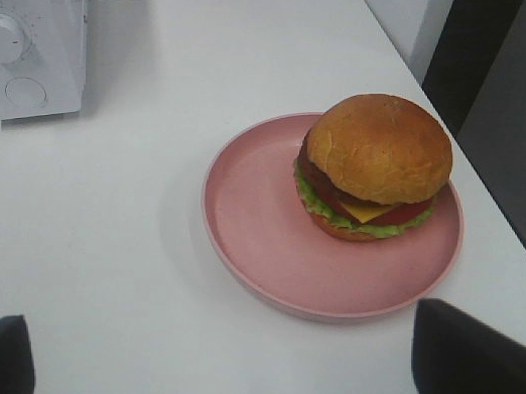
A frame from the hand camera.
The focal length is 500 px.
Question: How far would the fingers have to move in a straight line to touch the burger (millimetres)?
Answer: 267

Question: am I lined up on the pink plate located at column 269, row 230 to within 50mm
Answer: no

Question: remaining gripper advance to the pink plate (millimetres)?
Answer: 284

